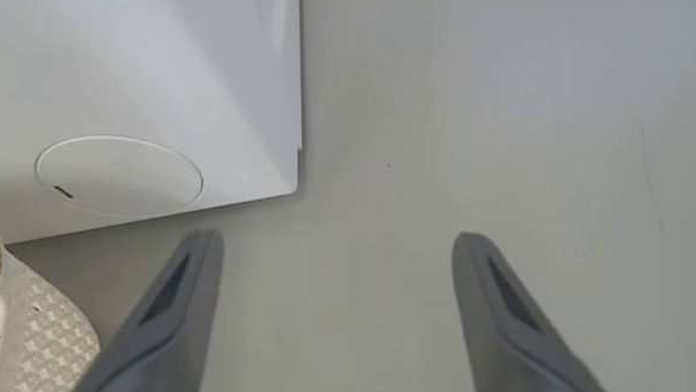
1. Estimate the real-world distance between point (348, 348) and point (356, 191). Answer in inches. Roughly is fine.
4 inches
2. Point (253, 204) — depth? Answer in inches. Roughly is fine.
17 inches
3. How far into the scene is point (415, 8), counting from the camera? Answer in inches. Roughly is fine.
19 inches
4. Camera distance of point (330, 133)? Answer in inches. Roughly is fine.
17 inches
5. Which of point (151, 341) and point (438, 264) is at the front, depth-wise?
point (151, 341)
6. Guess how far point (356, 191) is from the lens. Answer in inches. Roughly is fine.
16 inches
